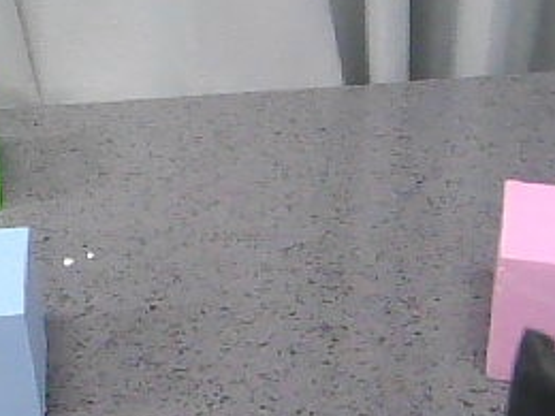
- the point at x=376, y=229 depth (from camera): 531 millimetres
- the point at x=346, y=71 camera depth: 692 millimetres
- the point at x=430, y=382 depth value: 433 millimetres
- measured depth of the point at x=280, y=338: 458 millimetres
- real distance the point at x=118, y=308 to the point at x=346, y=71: 279 millimetres
